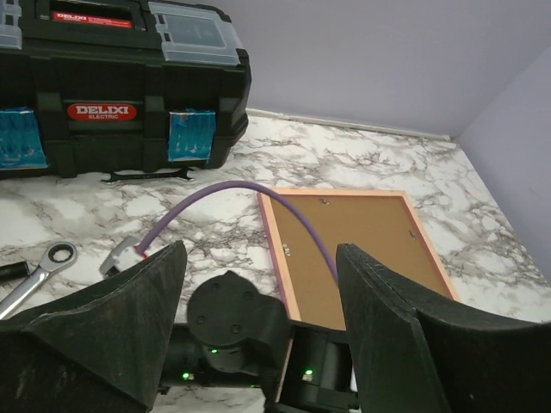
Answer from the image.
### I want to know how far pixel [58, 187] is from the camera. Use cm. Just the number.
50.2

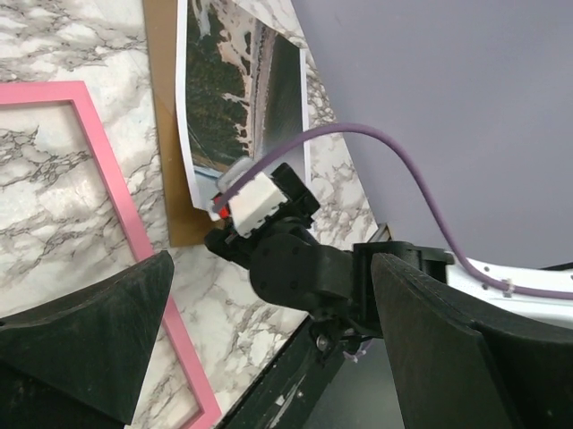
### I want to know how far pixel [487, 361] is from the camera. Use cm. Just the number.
6.6

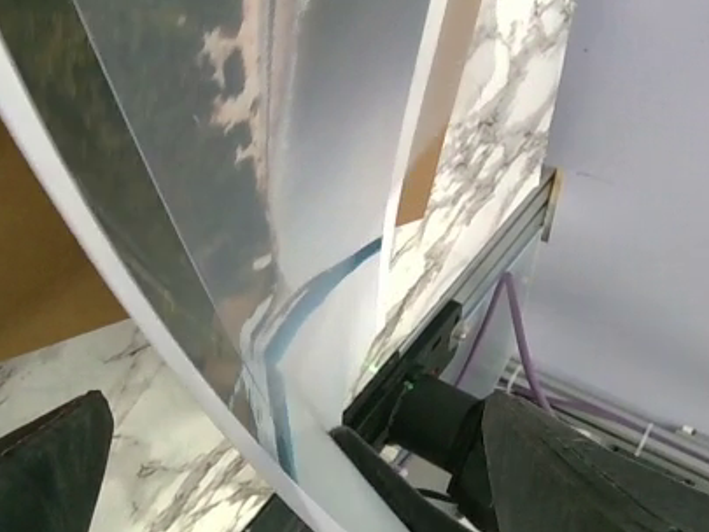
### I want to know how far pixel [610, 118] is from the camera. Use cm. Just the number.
63.5

